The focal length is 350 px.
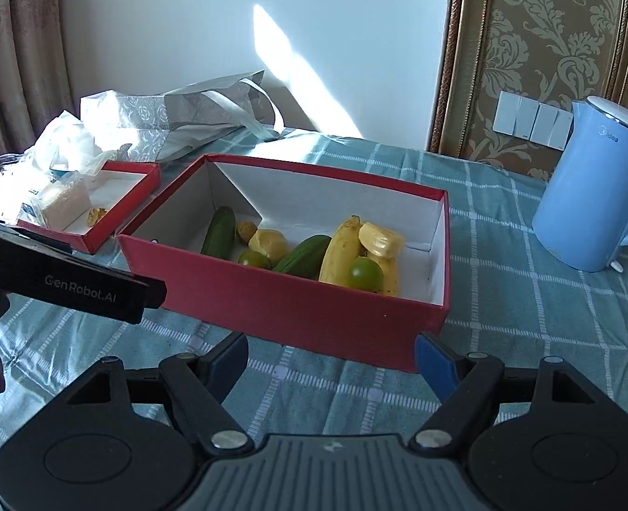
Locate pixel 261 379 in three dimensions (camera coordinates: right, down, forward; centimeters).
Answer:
(-4.8, 11.2, 29.9)

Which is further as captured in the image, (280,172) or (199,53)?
(199,53)

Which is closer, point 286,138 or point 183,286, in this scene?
point 183,286

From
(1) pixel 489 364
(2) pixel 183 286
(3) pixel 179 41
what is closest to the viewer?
(1) pixel 489 364

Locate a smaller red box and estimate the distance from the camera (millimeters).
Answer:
[103, 233], 431 millimeters

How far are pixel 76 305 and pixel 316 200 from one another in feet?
1.10

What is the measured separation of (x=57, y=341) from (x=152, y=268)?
165mm

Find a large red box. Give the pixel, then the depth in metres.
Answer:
(289, 312), 0.288 metres

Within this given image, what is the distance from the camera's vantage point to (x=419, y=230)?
0.41m

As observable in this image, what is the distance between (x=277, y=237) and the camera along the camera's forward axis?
1.329 feet

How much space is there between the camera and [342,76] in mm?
743

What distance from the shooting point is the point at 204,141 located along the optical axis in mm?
634

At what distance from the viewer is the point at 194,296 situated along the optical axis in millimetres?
319

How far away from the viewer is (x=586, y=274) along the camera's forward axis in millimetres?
392

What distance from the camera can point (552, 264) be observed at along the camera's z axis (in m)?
0.41

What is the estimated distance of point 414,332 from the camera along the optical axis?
26.1 cm

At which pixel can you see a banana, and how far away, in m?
(341, 249), 0.362 m

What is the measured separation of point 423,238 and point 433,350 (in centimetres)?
32.5

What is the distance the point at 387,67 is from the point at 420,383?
26.65 inches

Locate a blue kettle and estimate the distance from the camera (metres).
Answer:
(605, 186), 0.328 metres

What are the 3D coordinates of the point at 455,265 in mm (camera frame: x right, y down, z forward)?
(174, 12, 407)
